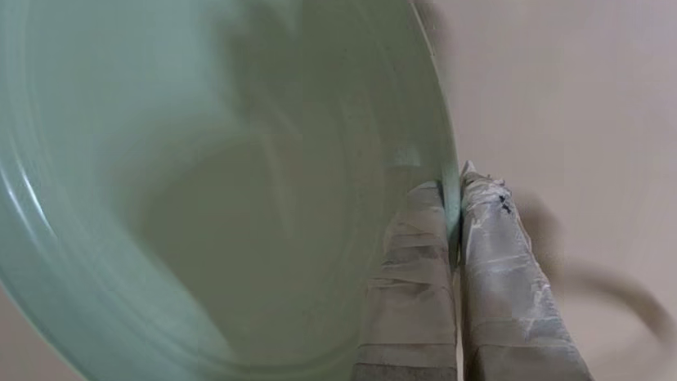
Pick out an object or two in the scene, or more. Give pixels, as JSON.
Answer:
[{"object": "plate", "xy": [154, 186]}]

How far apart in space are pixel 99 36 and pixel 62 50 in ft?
0.05

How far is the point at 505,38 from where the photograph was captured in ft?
0.49

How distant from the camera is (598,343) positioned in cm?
17.1

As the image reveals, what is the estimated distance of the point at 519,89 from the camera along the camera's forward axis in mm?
154

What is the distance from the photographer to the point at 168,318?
0.696 ft

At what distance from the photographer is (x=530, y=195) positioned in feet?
0.54

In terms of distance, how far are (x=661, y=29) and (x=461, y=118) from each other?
60mm

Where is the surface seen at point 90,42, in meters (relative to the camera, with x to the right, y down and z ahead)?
(-0.082, -0.049, 0.193)

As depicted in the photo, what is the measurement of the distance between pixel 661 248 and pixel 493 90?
0.07 m

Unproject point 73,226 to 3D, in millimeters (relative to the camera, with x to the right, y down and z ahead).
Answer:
(-99, 14, 214)

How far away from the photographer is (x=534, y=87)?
0.15m

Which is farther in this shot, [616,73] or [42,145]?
[42,145]

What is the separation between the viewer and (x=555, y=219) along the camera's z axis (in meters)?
0.16

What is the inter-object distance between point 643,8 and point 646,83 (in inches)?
0.80

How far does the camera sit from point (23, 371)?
0.30 m
